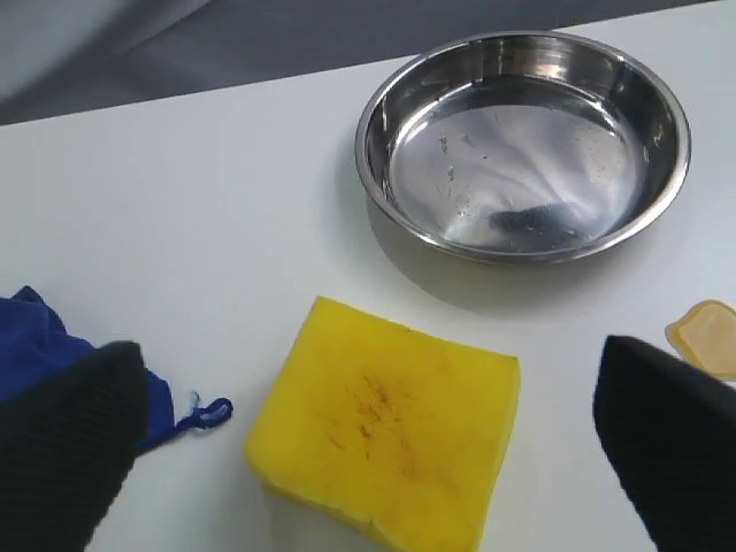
Tell me the sideways distance I'd have to cover to line up with the blue cloth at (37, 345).
Answer: left: 0.223 m
Tell me the sideways distance I'd have to cover to line up with the sponge at (382, 430).
Answer: right: 0.006 m
At what distance from the camera does the sponge at (382, 430) appear?
Answer: 0.285 m
